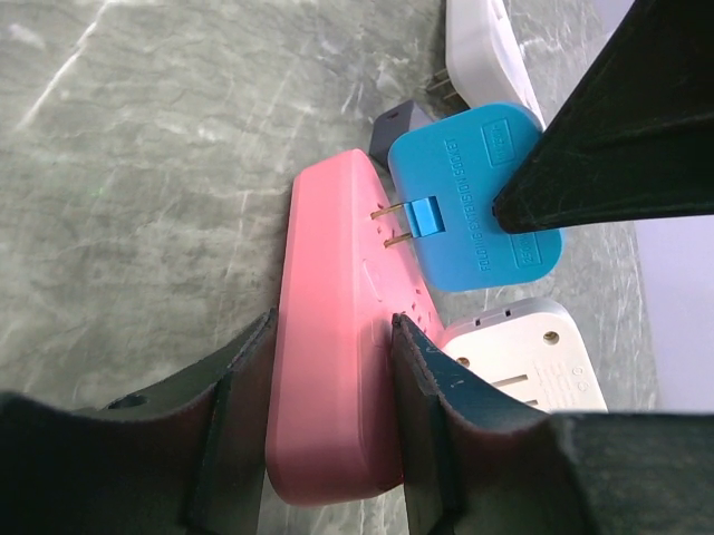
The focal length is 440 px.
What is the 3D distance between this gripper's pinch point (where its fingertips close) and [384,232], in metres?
0.05

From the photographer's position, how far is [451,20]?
292mm

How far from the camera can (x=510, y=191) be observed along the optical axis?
145mm

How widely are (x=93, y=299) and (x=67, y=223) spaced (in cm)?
2.4

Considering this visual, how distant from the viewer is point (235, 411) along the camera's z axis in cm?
8.6

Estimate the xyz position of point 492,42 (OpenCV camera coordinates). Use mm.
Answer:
(81, -135, 257)

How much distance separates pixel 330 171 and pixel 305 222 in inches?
1.07

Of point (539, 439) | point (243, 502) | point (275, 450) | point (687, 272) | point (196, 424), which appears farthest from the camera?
point (687, 272)

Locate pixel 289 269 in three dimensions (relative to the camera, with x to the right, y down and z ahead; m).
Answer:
(-0.023, 0.000, 0.154)

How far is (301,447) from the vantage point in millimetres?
113

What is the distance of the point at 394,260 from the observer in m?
0.17

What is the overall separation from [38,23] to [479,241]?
161mm

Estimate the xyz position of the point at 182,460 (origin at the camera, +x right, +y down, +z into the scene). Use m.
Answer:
(-0.025, 0.027, 0.061)

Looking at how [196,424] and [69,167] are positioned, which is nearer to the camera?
[196,424]

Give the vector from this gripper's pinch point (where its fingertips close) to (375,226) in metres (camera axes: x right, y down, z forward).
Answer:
(0.014, -0.035, 0.022)

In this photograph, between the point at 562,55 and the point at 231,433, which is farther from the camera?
the point at 562,55

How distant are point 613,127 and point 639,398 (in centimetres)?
54.0

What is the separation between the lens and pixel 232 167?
0.18 meters

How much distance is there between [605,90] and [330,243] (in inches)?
3.68

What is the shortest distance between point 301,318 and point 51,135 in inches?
3.77

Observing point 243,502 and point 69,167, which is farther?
point 69,167

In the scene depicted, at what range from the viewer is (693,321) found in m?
0.61

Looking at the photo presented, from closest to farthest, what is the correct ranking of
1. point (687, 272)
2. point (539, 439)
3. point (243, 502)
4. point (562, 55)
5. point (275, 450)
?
point (539, 439) → point (243, 502) → point (275, 450) → point (562, 55) → point (687, 272)

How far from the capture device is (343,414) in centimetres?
11.4

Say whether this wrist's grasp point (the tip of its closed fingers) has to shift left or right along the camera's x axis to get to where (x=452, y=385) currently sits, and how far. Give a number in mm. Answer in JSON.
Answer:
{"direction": "right", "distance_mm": 25}

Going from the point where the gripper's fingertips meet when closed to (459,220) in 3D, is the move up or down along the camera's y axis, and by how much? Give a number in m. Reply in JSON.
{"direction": "up", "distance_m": 0.036}

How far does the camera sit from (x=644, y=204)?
0.12 metres
